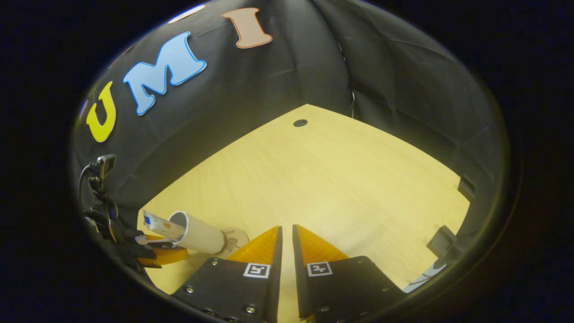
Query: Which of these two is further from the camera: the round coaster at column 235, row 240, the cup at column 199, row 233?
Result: The round coaster lies farther out.
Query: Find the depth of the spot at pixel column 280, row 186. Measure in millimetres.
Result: Looks like 313 mm.
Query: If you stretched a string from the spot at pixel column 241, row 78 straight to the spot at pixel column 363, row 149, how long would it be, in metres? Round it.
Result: Around 0.49 m, point to point.
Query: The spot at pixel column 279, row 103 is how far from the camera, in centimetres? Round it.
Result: 57 cm.
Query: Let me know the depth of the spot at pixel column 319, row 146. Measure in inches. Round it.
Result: Around 15 in.
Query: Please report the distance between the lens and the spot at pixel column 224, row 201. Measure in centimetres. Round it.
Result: 33 cm.
